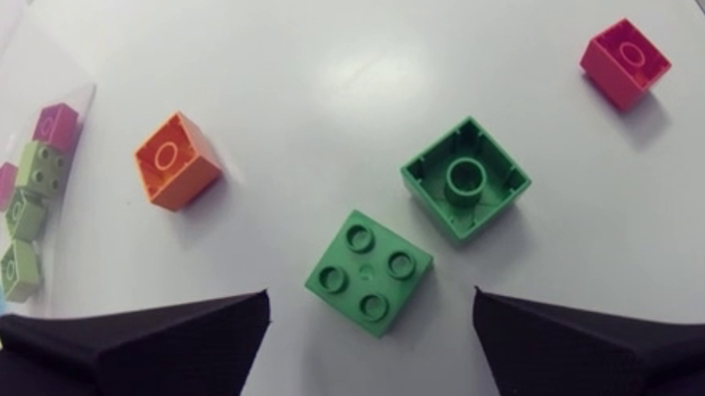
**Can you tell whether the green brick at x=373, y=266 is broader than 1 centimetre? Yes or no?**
Yes.

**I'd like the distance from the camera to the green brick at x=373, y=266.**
11.5 centimetres.

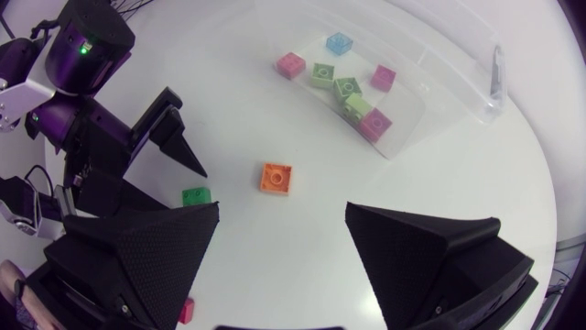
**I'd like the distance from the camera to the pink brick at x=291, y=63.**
26.3 centimetres.

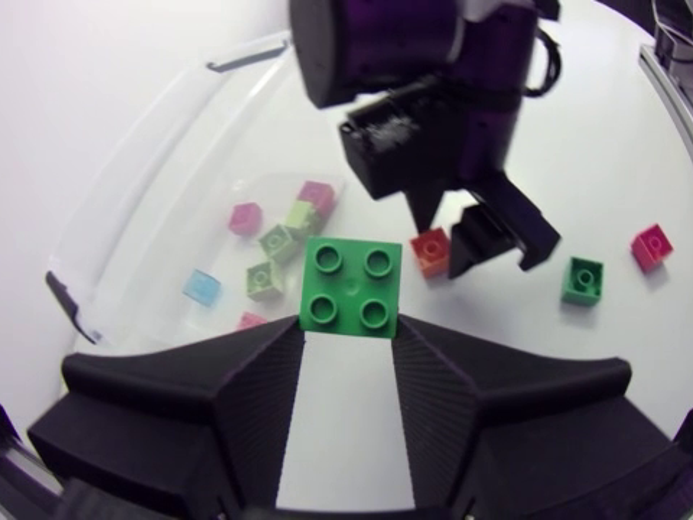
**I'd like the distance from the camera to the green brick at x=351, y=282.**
10.5 centimetres.

